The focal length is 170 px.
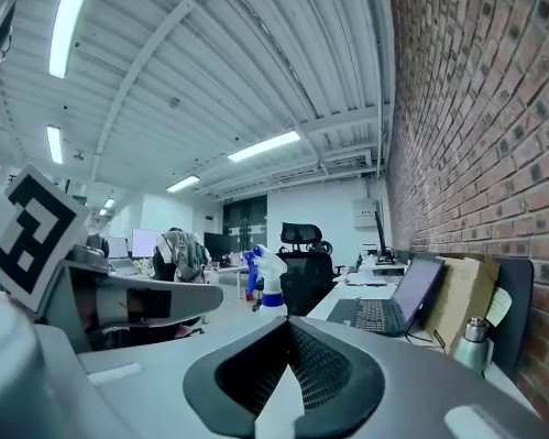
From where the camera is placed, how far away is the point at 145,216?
3437 mm

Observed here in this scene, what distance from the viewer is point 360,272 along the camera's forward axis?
4.594 ft

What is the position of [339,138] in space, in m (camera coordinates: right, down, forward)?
(1.069, -1.390, 2.534)

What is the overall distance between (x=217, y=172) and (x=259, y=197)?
1140 mm

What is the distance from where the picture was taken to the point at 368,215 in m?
2.882

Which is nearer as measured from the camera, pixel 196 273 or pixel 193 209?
pixel 196 273

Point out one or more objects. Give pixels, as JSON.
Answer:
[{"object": "ceiling strip lights", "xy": [72, 8]}]

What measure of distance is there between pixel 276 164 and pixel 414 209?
8.752ft

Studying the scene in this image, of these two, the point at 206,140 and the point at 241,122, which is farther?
the point at 206,140

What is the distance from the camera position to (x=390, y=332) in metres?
0.381

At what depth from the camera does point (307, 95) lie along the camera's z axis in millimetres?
1814

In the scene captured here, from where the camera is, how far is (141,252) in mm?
1806

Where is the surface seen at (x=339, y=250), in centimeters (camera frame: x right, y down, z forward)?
(127.9, 60.7, 309.0)

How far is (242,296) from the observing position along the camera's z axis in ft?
10.529

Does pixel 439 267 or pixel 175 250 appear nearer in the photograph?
pixel 439 267

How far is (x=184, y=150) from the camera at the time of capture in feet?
9.149

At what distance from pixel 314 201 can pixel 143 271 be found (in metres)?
3.191

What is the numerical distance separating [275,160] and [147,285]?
3.394m
